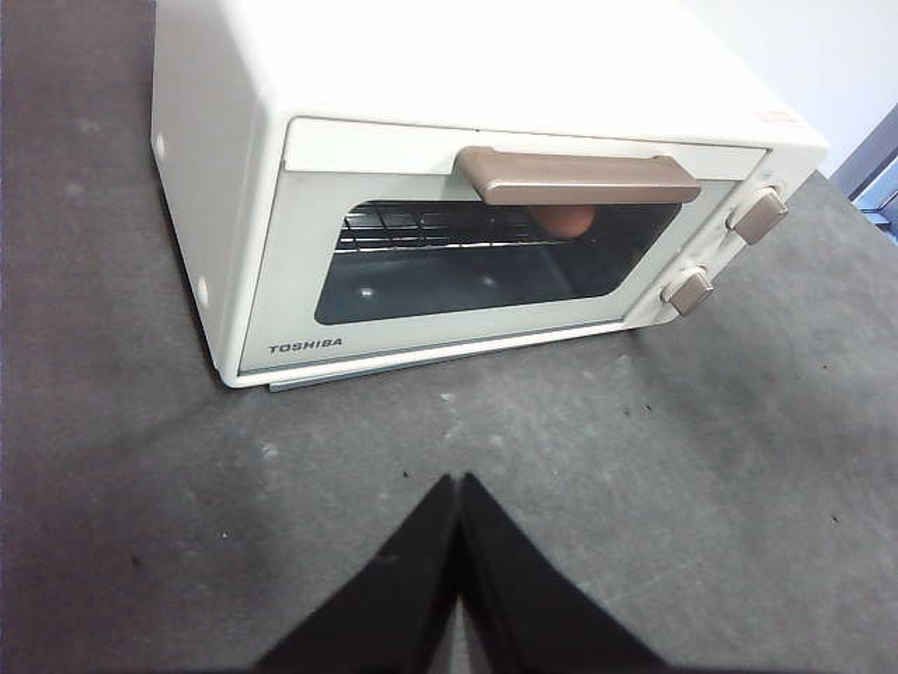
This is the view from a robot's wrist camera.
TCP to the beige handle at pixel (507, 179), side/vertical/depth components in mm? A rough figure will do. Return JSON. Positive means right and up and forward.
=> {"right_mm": 19, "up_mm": 40, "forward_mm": 164}
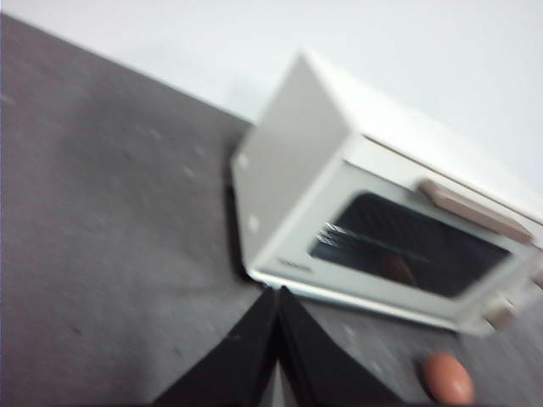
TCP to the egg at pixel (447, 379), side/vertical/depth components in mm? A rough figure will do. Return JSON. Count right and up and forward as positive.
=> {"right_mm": 178, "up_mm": -246, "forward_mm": 213}
